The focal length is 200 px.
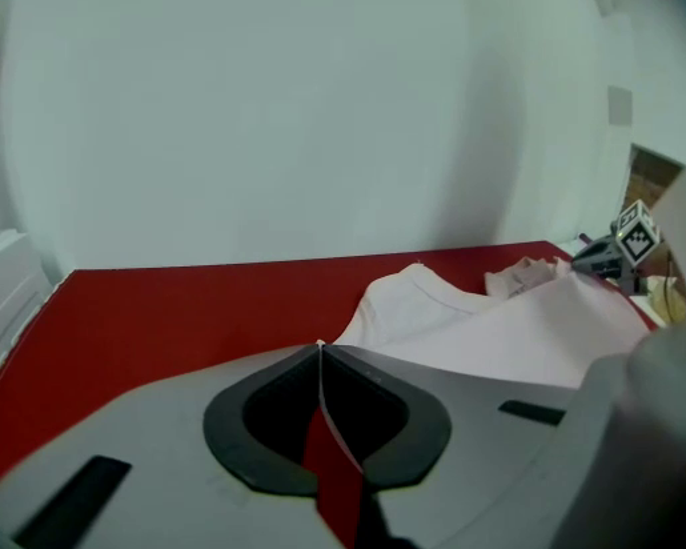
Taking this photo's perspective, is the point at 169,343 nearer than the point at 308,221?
Yes

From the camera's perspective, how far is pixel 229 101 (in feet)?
0.43

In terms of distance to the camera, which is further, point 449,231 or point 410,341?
point 449,231

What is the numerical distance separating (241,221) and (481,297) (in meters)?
0.30

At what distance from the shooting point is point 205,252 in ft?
0.69

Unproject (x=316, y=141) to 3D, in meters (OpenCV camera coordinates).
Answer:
(-0.026, -0.142, 0.187)

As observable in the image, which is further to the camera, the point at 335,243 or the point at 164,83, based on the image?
the point at 335,243

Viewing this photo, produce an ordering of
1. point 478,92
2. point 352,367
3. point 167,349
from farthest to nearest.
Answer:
point 478,92 → point 167,349 → point 352,367

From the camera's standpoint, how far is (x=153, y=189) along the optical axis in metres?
0.15

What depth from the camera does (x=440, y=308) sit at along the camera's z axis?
222 millimetres

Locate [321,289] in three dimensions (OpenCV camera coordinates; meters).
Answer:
(-0.023, 0.017, 0.223)

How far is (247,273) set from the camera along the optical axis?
0.722ft

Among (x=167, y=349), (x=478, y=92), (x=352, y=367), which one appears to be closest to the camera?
(x=352, y=367)

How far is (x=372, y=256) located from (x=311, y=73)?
24.5 centimetres

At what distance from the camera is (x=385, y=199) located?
0.26 m

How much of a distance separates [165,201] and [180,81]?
0.416ft

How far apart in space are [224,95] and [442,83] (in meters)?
0.27

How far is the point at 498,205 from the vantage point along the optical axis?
364 millimetres

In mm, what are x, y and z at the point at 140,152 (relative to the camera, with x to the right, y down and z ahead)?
(-202, -118, 119)

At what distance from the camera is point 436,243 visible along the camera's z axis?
34.7 cm

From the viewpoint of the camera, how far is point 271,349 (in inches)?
6.09

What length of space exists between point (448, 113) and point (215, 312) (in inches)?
14.82

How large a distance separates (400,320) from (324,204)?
15.6 centimetres
